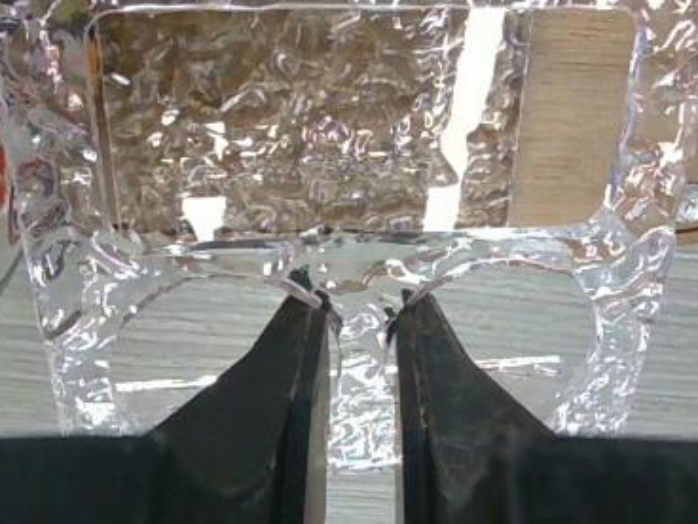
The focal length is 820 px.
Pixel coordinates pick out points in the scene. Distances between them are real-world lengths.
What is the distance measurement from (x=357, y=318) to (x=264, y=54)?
4.6 centimetres

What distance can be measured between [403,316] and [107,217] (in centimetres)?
4.6

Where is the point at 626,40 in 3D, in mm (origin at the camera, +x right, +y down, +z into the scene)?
(40, -32, 114)

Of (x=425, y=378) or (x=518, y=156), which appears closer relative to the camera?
(x=425, y=378)

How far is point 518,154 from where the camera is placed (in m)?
0.124

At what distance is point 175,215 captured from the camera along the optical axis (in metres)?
0.121

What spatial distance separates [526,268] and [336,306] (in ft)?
0.106

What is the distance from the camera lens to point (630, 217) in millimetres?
131

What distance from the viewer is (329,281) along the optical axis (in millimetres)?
131

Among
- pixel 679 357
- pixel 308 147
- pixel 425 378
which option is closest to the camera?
pixel 425 378

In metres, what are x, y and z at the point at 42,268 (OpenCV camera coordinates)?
(-0.045, 0.001, 0.121)

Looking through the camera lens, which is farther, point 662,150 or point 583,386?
point 583,386

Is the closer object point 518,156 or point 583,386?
point 518,156

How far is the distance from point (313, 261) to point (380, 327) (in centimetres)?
1.7

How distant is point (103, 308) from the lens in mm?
126

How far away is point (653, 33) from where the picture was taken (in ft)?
0.372

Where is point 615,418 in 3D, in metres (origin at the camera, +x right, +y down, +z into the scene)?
(0.049, 0.029, 0.151)

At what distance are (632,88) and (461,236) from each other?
0.034 meters

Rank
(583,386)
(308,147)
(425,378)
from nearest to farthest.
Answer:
(425,378), (308,147), (583,386)

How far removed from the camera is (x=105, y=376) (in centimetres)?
13.5

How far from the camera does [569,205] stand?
0.130m

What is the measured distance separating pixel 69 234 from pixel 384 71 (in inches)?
2.00

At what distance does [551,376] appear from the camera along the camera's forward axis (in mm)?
150
